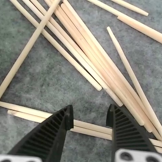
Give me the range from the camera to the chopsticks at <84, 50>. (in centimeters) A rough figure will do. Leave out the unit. 17
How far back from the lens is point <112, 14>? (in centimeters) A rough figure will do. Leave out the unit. 20
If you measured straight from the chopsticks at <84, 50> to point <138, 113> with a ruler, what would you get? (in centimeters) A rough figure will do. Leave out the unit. 9
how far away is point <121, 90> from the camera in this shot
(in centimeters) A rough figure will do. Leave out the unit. 17
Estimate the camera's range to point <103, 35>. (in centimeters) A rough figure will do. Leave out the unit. 19
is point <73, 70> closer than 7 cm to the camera No.
